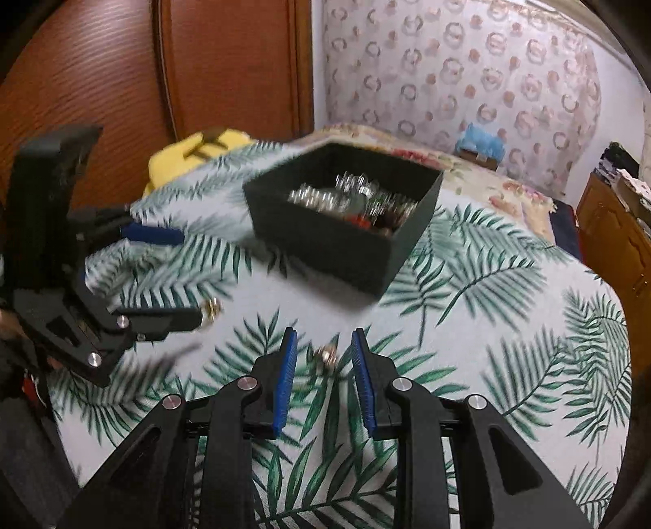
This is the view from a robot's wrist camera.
**Tell me the distance from the camera to the surface at (305, 323). Use inches. Digits only.**
6.5

**Between the surface at (412, 165) and the surface at (301, 399), what's closest to the camera?**
surface at (301, 399)

**Find which of the surface at (234, 316) and the surface at (356, 403) lies farther from the camera.**
surface at (234, 316)

**closest to cam between the surface at (169, 280) and the surface at (193, 140)?**
surface at (169, 280)

